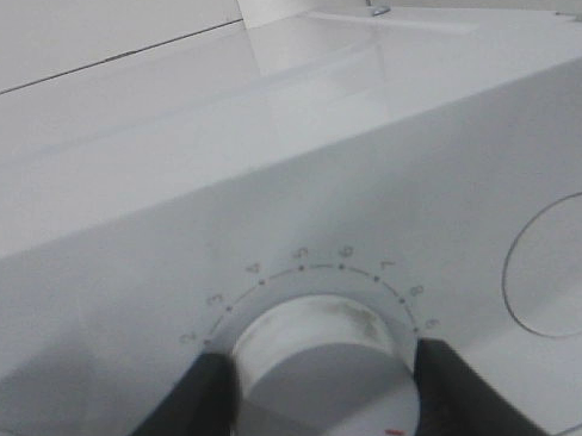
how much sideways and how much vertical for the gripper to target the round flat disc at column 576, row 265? Right: 2.4 in, up: 0.7 in
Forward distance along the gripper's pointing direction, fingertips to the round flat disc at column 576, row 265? 0.8 in
